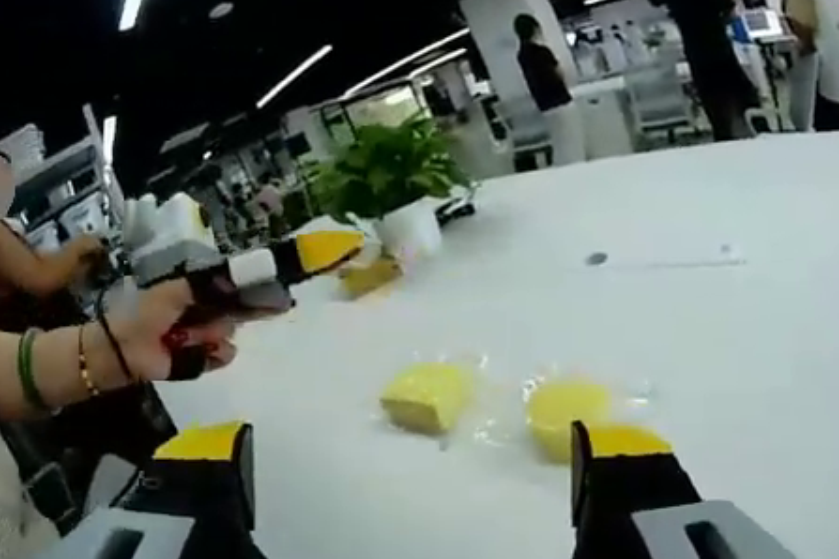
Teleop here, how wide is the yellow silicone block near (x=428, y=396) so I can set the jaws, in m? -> approx. 0.100 meters
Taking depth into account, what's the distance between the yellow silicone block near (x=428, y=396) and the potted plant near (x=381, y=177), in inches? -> approx. 19.5 inches
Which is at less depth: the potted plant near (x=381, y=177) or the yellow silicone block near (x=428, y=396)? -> the yellow silicone block
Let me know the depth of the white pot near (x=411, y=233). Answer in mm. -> approx. 894 millimeters
